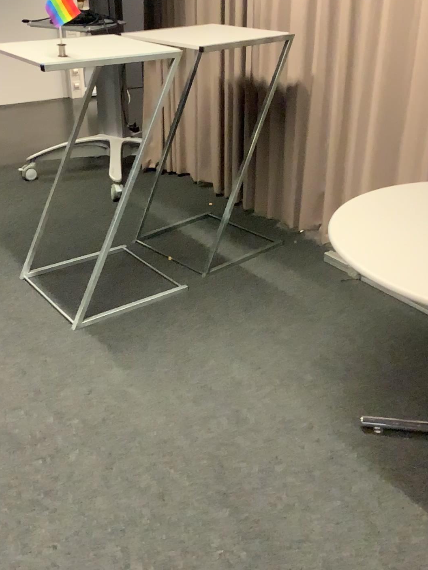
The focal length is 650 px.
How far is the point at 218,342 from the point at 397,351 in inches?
28.5

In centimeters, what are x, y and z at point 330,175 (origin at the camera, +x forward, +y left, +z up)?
(332, -61, 57)

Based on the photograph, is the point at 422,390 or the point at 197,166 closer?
the point at 422,390

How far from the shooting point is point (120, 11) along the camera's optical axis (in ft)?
12.8

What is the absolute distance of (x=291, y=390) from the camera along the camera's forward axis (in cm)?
239

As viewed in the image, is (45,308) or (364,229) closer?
(364,229)

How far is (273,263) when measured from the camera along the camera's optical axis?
333 cm

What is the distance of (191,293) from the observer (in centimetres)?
303

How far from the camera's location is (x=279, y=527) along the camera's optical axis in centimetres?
184

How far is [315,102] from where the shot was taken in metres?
3.23

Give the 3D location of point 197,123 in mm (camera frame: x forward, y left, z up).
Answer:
(4119, 109, 1043)

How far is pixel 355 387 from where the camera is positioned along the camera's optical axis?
2.40m

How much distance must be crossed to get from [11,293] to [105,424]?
42.4 inches

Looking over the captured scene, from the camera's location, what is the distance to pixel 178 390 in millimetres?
2391

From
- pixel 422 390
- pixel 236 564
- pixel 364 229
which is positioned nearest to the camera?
pixel 236 564

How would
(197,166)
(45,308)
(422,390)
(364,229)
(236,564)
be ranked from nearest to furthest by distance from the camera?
(236,564) → (364,229) → (422,390) → (45,308) → (197,166)

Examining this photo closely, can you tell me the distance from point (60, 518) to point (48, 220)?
7.29 ft

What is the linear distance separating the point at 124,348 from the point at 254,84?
1.85m

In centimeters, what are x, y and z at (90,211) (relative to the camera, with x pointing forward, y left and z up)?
(390, 75, 45)

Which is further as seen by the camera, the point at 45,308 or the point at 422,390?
the point at 45,308

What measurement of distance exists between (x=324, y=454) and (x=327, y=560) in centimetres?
40

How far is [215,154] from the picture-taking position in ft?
13.4

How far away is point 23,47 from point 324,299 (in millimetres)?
1727
